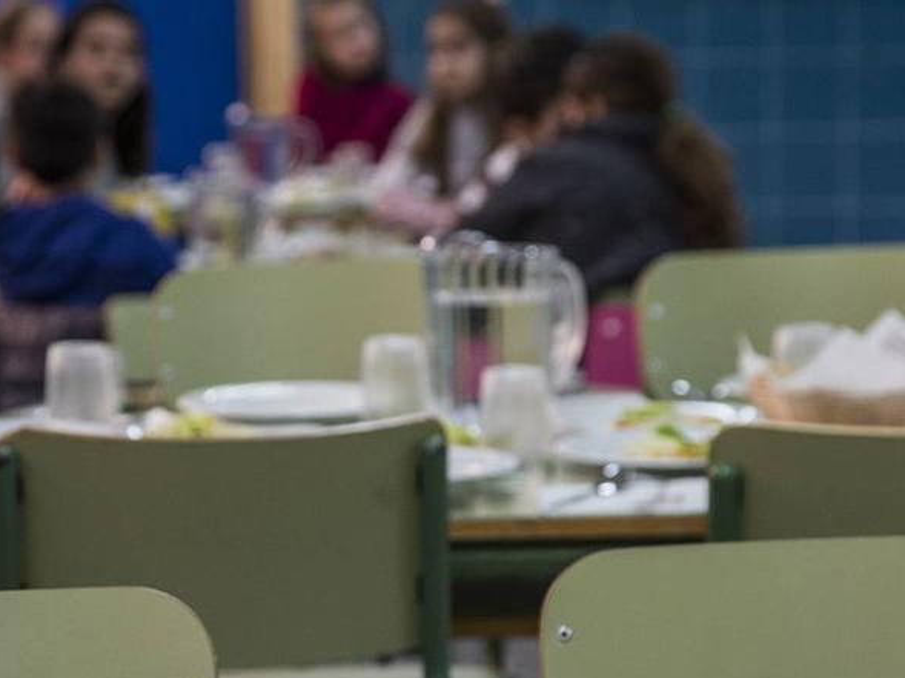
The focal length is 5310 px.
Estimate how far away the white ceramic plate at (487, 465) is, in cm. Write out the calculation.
Endpoints: (446, 464), (519, 464)
Physical size ≈ 5.7 cm
Size in pixels = 519 - 446 = 73 px
Depth = focal length · physical size / size in pixels = 5310 · 5.7 / 73 = 414.6 cm
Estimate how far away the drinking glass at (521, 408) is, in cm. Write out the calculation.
Endpoints: (523, 364), (523, 462)
Physical size ≈ 8.0 cm
Size in pixels = 462 - 364 = 98 px
Depth = focal length · physical size / size in pixels = 5310 · 8.0 / 98 = 433.5 cm
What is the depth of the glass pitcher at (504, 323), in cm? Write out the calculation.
Endpoints: (471, 233), (471, 411)
Physical size ≈ 16.0 cm
Size in pixels = 411 - 233 = 178 px
Depth = focal length · physical size / size in pixels = 5310 · 16.0 / 178 = 477.3 cm
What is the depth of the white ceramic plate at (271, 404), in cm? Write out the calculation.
Endpoints: (178, 402), (364, 402)
Physical size ≈ 17.4 cm
Size in pixels = 364 - 178 = 186 px
Depth = focal length · physical size / size in pixels = 5310 · 17.4 / 186 = 496.7 cm
